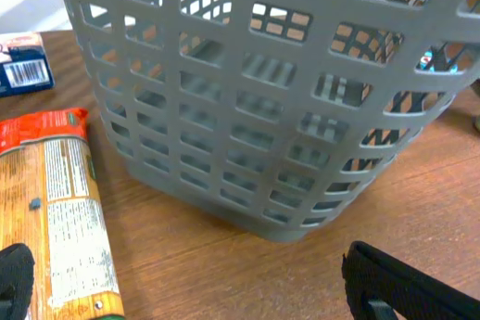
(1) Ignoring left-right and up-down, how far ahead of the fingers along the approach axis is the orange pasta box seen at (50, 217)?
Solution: 11.4 cm
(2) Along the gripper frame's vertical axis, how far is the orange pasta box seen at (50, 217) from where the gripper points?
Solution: 7.3 cm down
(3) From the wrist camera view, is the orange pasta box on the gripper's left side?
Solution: yes
